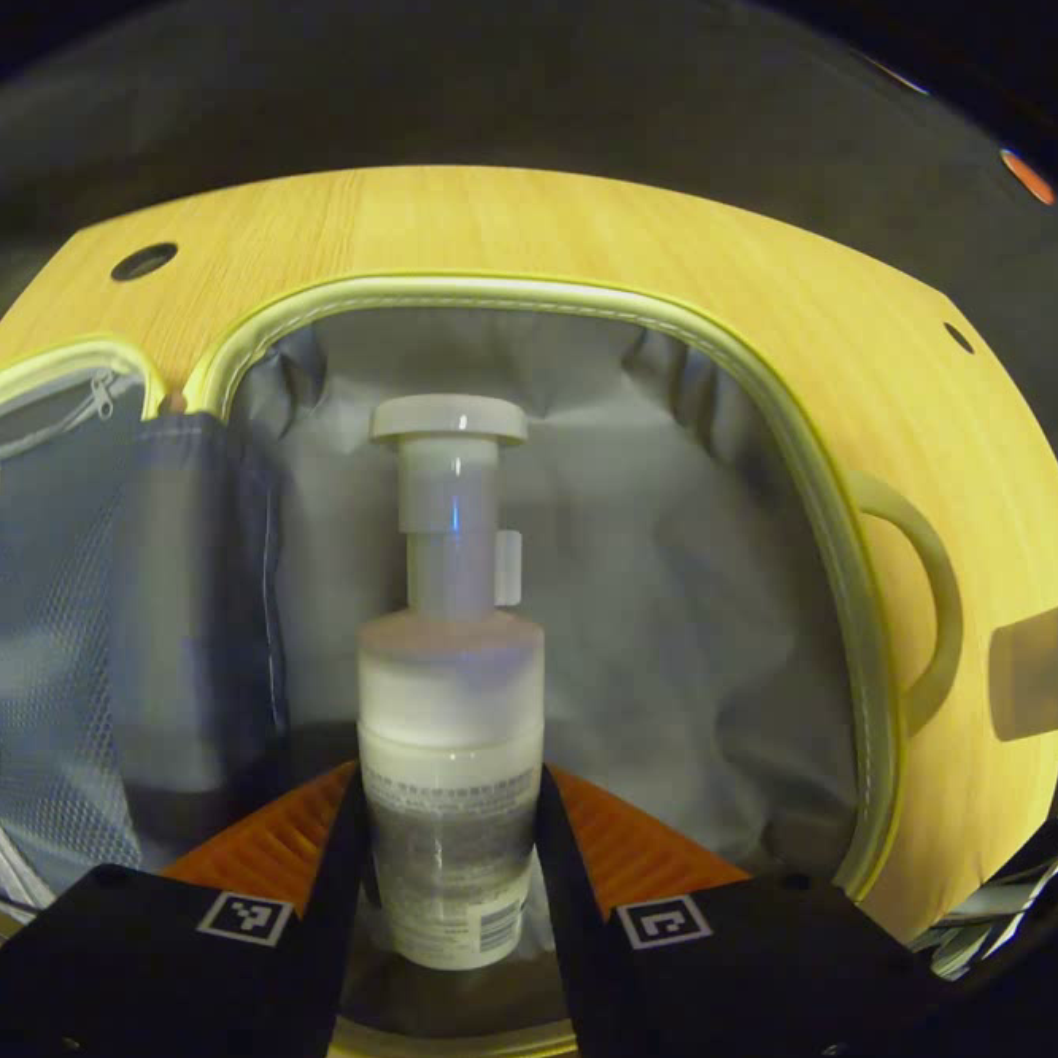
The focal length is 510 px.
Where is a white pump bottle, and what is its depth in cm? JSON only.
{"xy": [451, 734], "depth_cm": 10.0}
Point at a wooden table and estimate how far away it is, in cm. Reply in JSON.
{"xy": [552, 226], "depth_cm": 28.5}
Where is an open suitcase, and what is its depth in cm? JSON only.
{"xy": [877, 655], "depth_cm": 11.3}
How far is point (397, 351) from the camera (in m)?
0.19
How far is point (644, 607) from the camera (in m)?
0.18
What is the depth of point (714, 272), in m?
0.28
